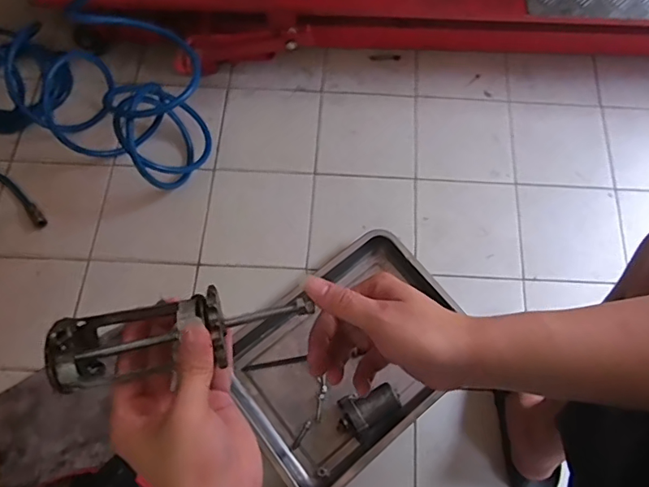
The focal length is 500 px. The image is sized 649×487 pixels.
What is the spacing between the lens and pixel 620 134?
980 mm

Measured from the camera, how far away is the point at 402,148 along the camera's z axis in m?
0.990

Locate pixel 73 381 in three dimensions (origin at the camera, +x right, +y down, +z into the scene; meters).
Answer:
(-0.160, 0.089, 0.332)

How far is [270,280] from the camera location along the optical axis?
93.0 cm

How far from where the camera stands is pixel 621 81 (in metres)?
1.012

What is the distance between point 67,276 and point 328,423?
53.5 cm

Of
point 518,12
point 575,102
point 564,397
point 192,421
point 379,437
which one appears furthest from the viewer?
point 575,102

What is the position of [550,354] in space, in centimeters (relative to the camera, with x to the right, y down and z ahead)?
(15.6, 7.7, 33.2)

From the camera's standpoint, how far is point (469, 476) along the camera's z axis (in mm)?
771

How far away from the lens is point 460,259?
0.918 meters

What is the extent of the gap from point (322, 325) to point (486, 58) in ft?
2.953

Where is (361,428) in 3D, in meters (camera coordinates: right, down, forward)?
(0.058, 0.283, 0.754)

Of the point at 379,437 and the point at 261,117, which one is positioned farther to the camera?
the point at 261,117

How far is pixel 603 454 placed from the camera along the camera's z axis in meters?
0.443

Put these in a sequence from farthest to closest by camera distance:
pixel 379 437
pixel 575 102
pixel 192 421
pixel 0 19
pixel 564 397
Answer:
pixel 0 19
pixel 575 102
pixel 379 437
pixel 564 397
pixel 192 421

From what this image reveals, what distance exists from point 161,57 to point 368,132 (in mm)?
486

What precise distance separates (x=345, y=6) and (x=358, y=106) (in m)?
0.190

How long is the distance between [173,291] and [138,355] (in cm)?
54.4

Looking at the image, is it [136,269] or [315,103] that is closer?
[136,269]

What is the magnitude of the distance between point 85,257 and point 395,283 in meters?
0.753

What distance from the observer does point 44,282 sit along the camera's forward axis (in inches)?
36.37

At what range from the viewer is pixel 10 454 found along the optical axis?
2.666 feet
